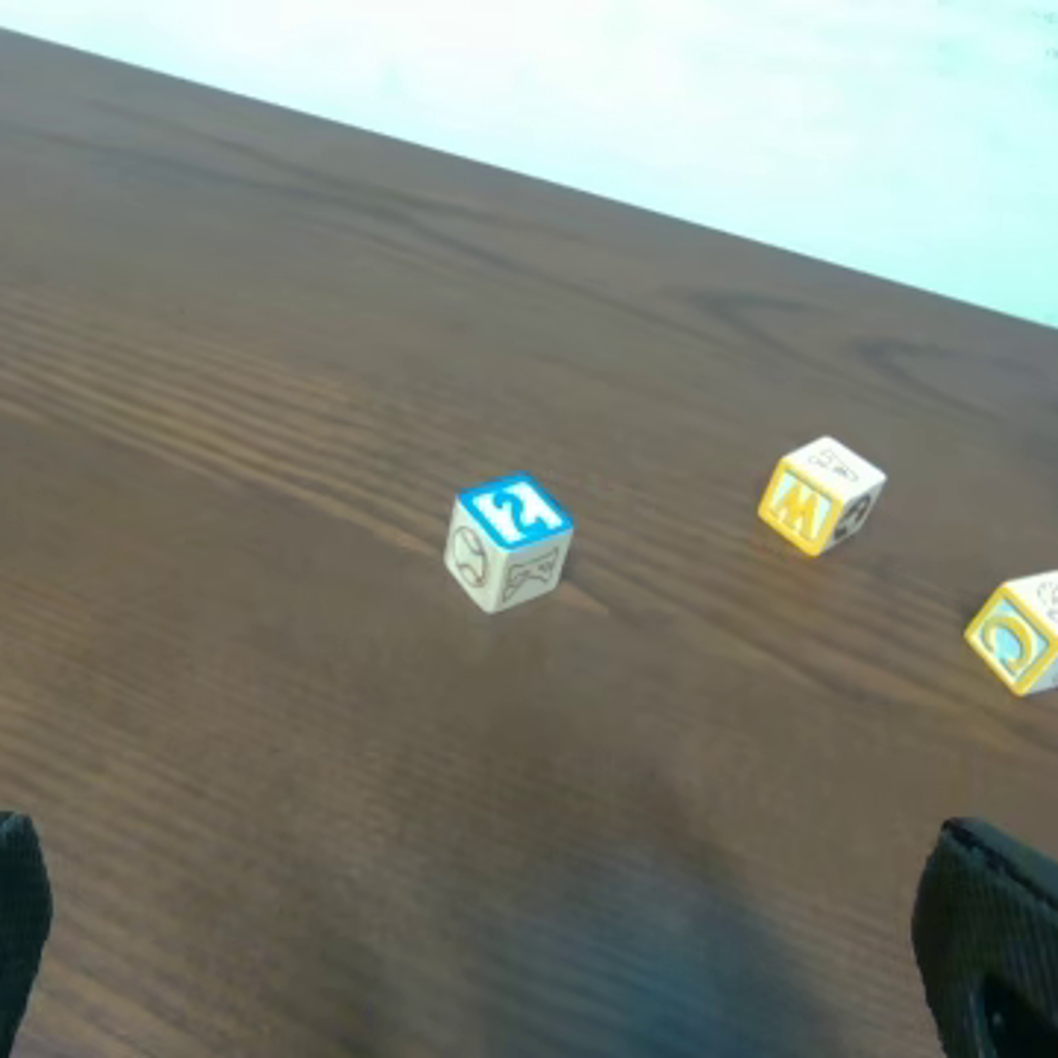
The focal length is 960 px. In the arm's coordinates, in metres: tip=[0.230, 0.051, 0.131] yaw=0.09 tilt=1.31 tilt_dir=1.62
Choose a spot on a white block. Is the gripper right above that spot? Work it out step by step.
White block: at (824, 486)
Going straight down, the gripper lands: below the picture
Gap right in the picture ~ 0.149 m
Gap up in the picture ~ 0.226 m
Picture right, in the arm's axes = (cos(yaw), sin(yaw)) = (cos(0.09), sin(0.09)) = (0.996, 0.090)
Picture up, in the arm's axes = (-sin(yaw), cos(yaw)) = (-0.090, 0.996)
Move = gap right * picture right + gap up * picture up = 0.149 * (0.996, 0.090) + 0.226 * (-0.090, 0.996) = (0.128, 0.239) m
Target = tip + move = (0.230, 0.051) + (0.128, 0.239) = (0.358, 0.290) m
Length of the move = sqrt(0.128**2 + 0.239**2) = 0.271 m
Lined up (within 0.02 m)? 0.271 >= 0.02, so no
